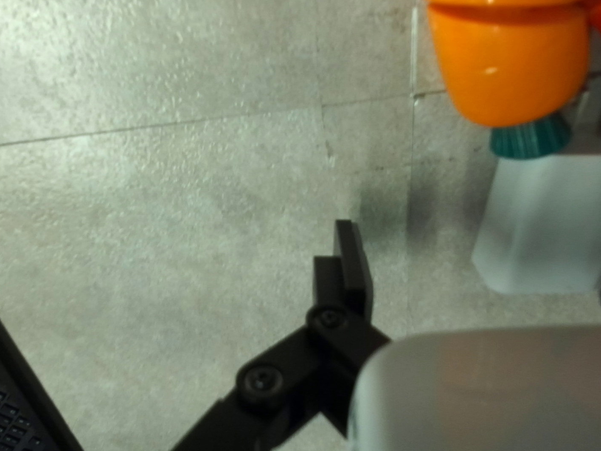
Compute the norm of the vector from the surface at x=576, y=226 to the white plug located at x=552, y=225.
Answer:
8 mm
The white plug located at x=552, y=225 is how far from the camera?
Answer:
145 mm
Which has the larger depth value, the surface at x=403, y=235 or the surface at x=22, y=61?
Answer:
The surface at x=403, y=235
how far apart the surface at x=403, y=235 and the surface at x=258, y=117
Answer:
71 mm
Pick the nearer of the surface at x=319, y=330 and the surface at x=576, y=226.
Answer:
The surface at x=319, y=330
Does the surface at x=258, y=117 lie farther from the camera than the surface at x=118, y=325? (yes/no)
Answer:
No
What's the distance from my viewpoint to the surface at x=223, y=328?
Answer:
196 mm
